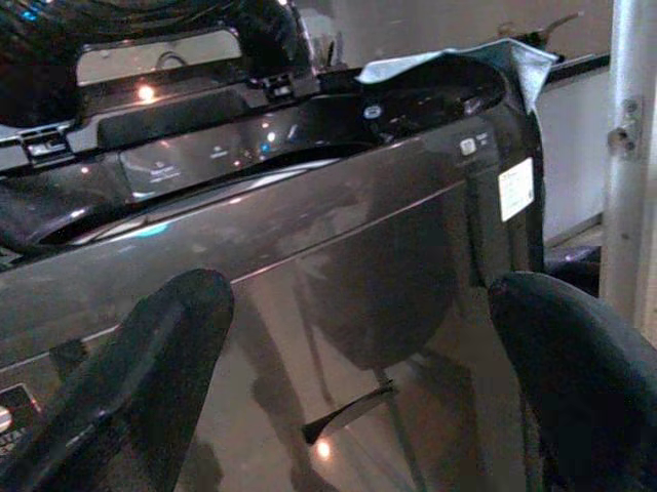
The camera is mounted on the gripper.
<question>Depth to the spot at (416,243), please.</question>
<answer>327 mm.</answer>
<question>distance camera the spot at (380,181)</question>
<answer>300 mm.</answer>
<question>How far is the spot at (37,171) from me, looking through this camera?</question>
<answer>522 mm.</answer>
<question>Which lies at a shorter distance from the camera: the spot at (368,279) or the spot at (331,90)?</question>
<answer>The spot at (368,279).</answer>
<question>For the spot at (587,459) and the spot at (459,264), which is farther from the camera?</question>
<answer>The spot at (459,264).</answer>
<question>how far apart the spot at (368,279) and the spot at (380,181)</question>
<answer>71 mm.</answer>
